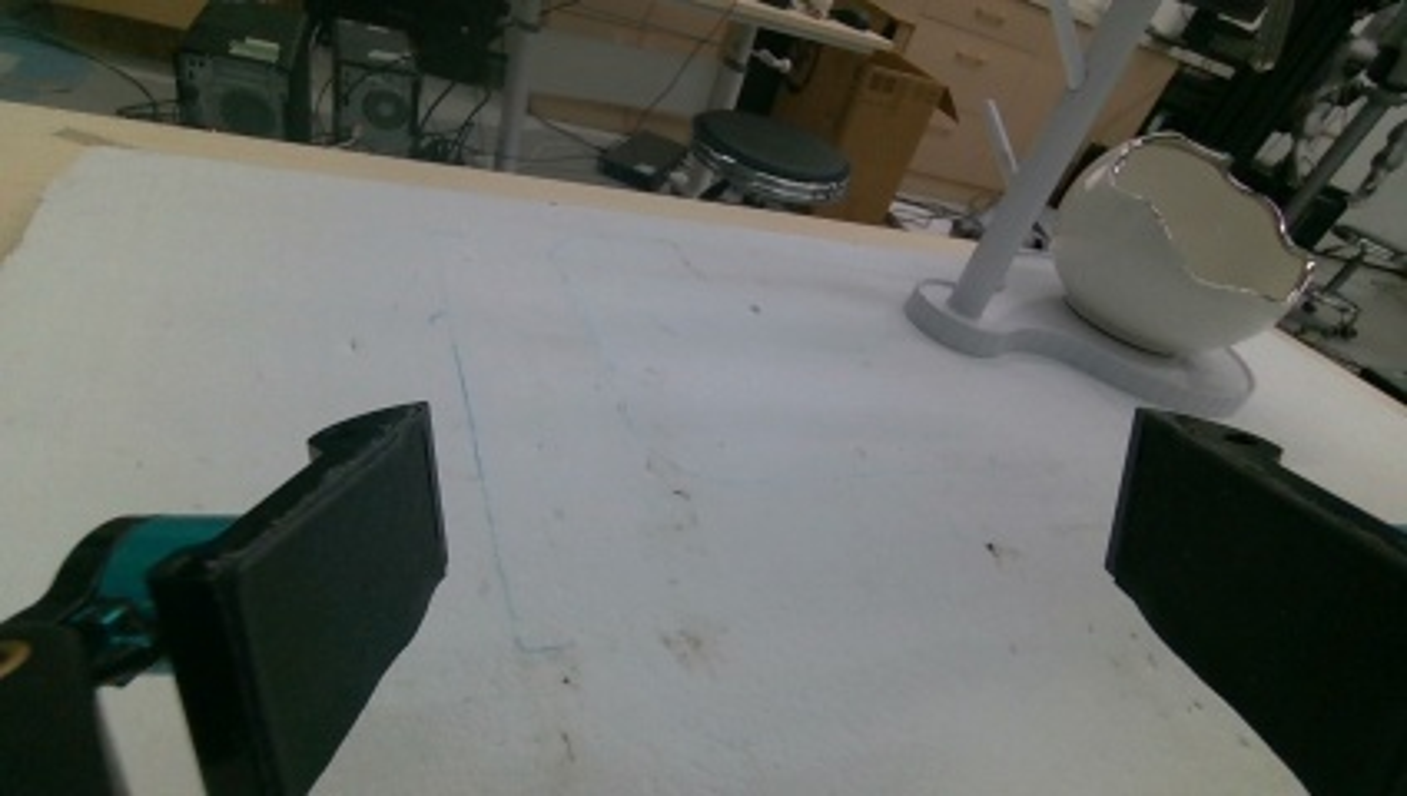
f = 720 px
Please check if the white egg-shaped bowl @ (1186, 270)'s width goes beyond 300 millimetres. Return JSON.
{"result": false}

